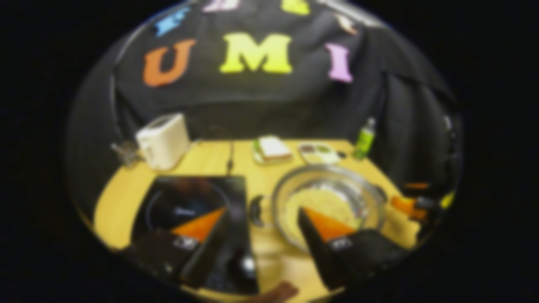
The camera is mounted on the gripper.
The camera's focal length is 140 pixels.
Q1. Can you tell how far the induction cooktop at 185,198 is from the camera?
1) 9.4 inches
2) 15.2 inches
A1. 1

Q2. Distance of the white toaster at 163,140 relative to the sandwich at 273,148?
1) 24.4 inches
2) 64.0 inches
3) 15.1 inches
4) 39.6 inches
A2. 3

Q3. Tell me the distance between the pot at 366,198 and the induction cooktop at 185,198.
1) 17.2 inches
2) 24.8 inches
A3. 1

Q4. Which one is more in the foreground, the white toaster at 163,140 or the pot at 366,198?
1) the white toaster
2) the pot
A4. 2

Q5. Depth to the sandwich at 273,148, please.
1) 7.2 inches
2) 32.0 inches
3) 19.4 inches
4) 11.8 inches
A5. 3

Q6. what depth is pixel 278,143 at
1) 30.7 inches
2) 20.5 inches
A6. 2

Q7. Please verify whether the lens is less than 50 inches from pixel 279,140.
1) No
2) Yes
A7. 2

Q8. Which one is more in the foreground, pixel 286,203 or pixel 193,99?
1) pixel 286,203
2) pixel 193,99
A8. 1

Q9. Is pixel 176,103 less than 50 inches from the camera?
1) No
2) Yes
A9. 2

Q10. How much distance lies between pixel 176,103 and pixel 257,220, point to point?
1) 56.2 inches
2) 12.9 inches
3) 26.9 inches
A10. 3

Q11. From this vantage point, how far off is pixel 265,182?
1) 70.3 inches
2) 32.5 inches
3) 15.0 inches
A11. 3

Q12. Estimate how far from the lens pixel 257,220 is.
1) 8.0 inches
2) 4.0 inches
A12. 1

